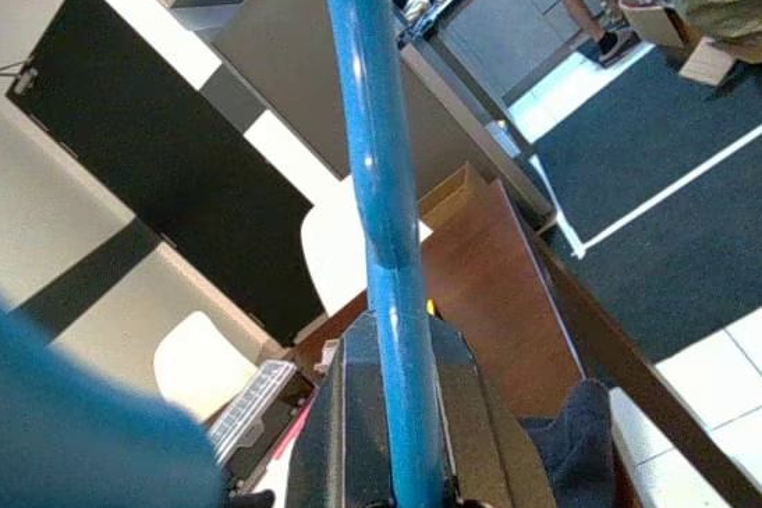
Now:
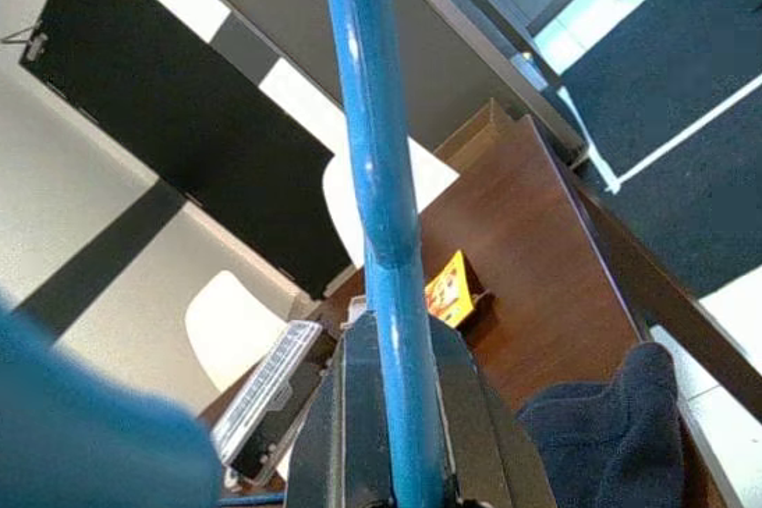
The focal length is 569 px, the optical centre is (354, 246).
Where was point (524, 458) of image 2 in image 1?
on the gripper
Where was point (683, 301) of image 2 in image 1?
[636, 361]
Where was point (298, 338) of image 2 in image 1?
[272, 378]
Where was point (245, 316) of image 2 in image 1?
[216, 358]
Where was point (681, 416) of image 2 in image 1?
[616, 448]
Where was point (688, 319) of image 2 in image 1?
[641, 378]
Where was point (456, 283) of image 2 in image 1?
hidden
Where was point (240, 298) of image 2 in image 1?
[211, 340]
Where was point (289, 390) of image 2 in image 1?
[260, 427]
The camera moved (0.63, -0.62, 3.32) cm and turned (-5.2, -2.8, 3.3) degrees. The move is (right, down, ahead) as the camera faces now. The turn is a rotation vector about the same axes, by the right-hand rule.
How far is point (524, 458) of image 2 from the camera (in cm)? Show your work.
Match in image 1: it moves with the camera, so can't triangulate
Depth ≈ 6.9 cm
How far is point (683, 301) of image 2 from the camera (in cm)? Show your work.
Match in image 1: (636, 361)
Lens distortion: small
Corrected for the turn = (636, 361) rotated by (5.2, 2.8, -3.3) degrees = (672, 293)
Parallax in x = 672 - 683 = -11 px
Pixels from centre = 672 - 354 = 318 px
Depth = (focal length · move right - pixels from centre · move ahead) / parallax = (569 · 0.63 - 318 · 3.32) / (-11) = (358.47 - 1055.76) / (-11) = -697.29 / (-11) = 63.4 cm
